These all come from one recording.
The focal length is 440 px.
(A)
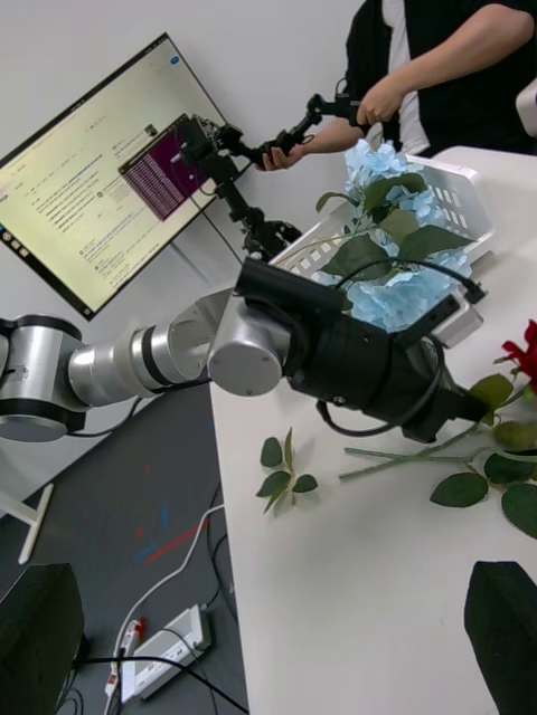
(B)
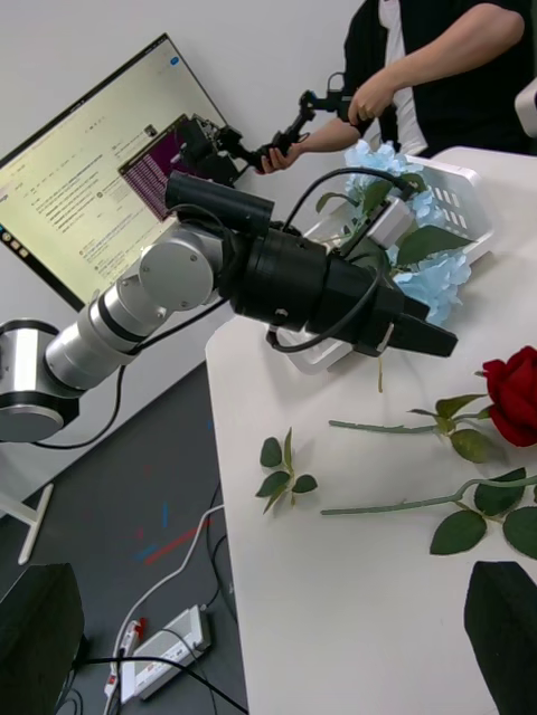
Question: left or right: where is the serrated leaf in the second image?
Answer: right

